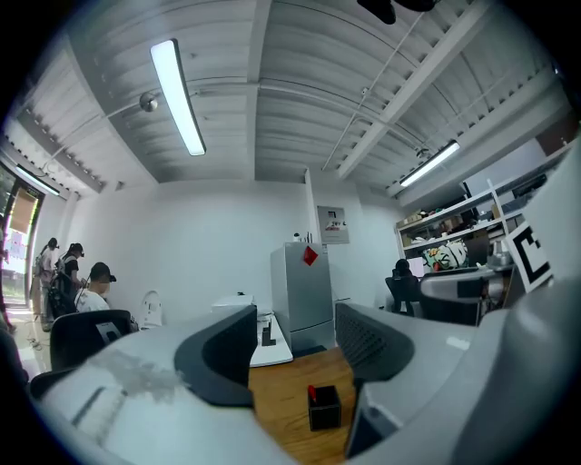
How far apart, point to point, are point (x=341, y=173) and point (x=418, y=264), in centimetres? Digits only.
199.8
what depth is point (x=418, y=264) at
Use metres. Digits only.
1.793
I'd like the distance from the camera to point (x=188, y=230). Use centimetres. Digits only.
160.2
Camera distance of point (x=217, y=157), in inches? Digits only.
66.6
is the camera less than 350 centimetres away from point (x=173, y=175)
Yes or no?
Yes
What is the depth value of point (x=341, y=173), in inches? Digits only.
81.5
